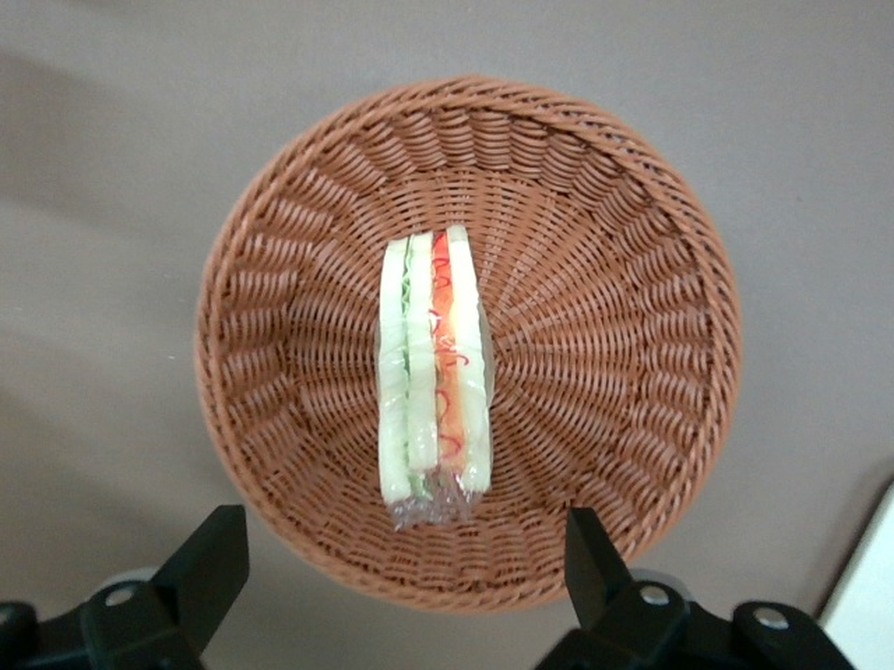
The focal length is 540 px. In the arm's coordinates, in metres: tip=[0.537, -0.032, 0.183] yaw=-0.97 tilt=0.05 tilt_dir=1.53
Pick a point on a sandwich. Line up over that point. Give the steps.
Sandwich: at (435, 374)
Where the gripper would land: (427, 445)
Offset right in the picture ≈ 0.003 m
Offset up in the picture ≈ 0.027 m
Picture right, in the arm's axes = (cos(yaw), sin(yaw)) = (cos(-0.97), sin(-0.97)) = (0.565, -0.825)
Picture up, in the arm's axes = (-sin(yaw), cos(yaw)) = (0.825, 0.565)
Move = offset right * picture right + offset up * picture up = 0.003 * (0.565, -0.825) + 0.027 * (0.825, 0.565) = (0.024, 0.013) m
Target = tip + move = (0.537, -0.032) + (0.024, 0.013) = (0.561, -0.019) m
Length of the move = sqrt(0.024^2 + 0.013^2) = 0.027 m
Lined up before moving (within 0.02 m)? 0.027 >= 0.02, so no
